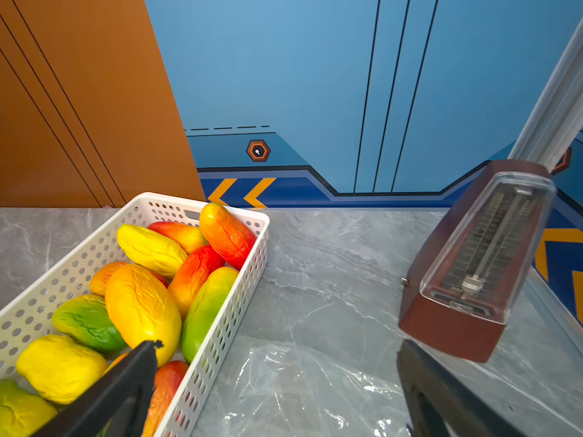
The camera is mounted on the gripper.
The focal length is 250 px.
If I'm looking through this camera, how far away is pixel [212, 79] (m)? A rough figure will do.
About 0.39 metres from the camera.
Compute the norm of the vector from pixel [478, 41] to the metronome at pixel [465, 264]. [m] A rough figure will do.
0.30 metres or so.
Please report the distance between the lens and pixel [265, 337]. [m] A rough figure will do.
I'd estimate 0.32 metres.
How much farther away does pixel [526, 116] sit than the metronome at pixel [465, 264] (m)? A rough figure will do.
By about 0.15 metres.
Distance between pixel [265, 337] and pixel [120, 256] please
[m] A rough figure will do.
They're about 0.27 metres apart.
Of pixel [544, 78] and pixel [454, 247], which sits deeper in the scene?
Pixel [544, 78], by depth.
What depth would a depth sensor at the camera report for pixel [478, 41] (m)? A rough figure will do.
Its depth is about 0.34 metres.
